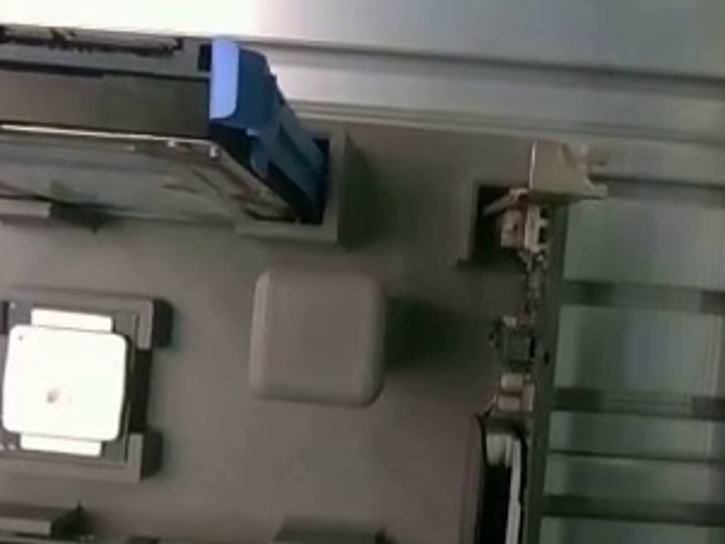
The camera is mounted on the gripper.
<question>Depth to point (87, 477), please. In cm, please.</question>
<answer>34.1 centimetres.</answer>
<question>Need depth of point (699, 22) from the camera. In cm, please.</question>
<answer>34.8 centimetres.</answer>
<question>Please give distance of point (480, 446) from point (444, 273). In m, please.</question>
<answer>0.091 metres.</answer>
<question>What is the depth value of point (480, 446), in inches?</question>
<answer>10.6 inches.</answer>
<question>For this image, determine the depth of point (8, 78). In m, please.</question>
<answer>0.207 metres.</answer>
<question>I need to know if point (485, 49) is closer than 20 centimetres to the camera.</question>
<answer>No.</answer>
